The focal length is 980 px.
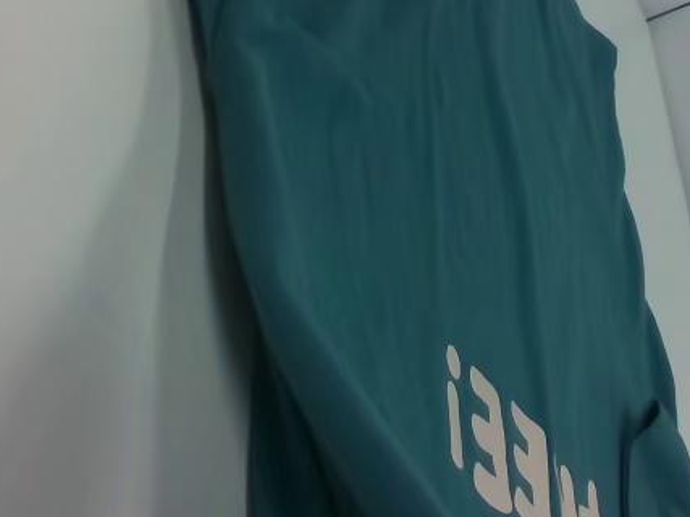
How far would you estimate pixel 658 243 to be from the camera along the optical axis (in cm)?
86.5

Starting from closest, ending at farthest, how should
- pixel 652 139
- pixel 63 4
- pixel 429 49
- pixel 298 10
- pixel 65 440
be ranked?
pixel 65 440, pixel 63 4, pixel 298 10, pixel 429 49, pixel 652 139

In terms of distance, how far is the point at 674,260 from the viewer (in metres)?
0.918

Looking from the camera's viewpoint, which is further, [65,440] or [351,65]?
[351,65]

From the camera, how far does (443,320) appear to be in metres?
0.384

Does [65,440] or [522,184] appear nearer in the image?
[65,440]

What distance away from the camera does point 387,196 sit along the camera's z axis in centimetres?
36.7

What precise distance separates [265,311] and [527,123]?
36.0 centimetres

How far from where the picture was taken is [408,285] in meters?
0.363

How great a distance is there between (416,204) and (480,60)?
0.559ft

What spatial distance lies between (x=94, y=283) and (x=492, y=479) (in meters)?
0.212

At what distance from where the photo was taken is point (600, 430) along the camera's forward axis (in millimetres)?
533

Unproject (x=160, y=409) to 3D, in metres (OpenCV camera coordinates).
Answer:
(-0.042, 0.035, 0.226)

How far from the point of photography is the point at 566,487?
1.499ft

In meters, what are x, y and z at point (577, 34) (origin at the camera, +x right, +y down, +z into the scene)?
(0.181, -0.175, 0.775)

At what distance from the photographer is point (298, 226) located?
29.5cm

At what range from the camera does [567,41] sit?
740 mm

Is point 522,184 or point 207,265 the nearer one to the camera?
point 207,265

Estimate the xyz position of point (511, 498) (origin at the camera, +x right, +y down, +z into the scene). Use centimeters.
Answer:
(6.6, 9.5, 39.4)

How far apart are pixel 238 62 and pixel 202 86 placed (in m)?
0.015

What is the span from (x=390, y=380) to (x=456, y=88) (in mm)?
204

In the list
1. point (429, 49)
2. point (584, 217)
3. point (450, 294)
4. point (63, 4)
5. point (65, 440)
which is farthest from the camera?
point (584, 217)

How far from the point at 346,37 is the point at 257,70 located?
0.090m
